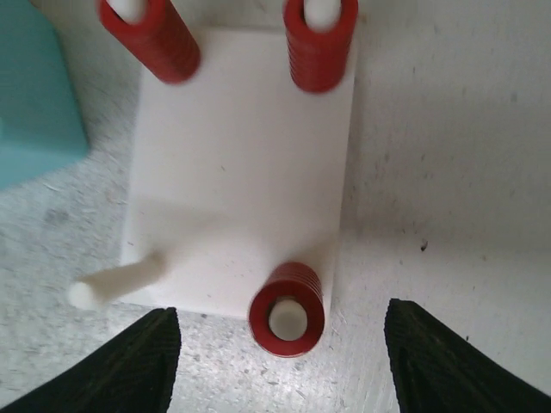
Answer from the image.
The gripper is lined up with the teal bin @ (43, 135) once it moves 5 inches to the left and 1 inch up.
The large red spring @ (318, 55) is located 4 inches from the end effector's fingertips.
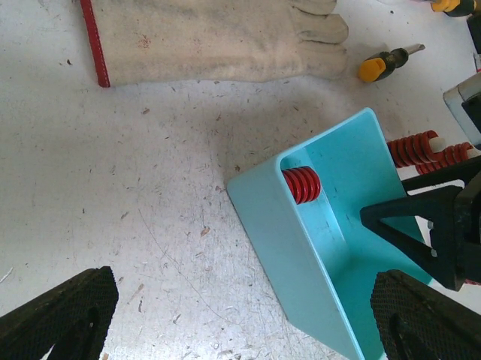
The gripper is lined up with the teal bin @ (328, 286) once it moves 2 inches to the right and 2 inches down.
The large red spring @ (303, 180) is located 6 inches from the end effector's fingertips.
